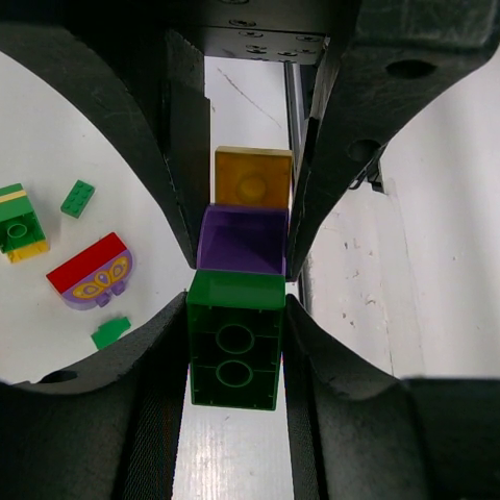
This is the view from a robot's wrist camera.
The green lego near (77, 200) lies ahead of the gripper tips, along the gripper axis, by 18 cm.
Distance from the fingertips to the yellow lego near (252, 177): 5 cm.
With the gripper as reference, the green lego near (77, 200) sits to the left.
